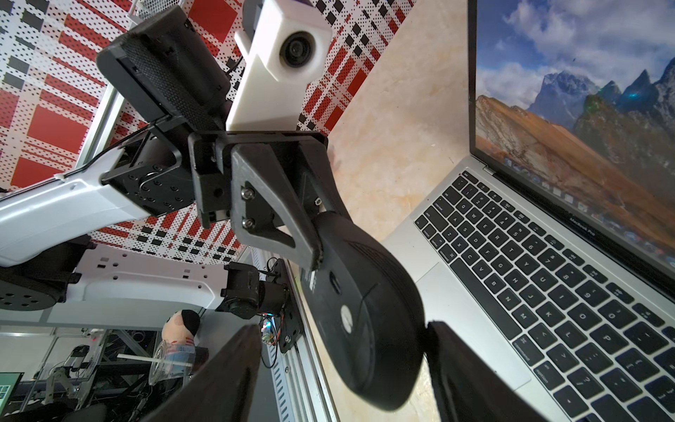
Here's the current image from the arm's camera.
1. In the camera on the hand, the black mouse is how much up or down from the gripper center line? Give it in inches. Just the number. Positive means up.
0.6
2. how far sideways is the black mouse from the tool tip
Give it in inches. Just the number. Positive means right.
0.4
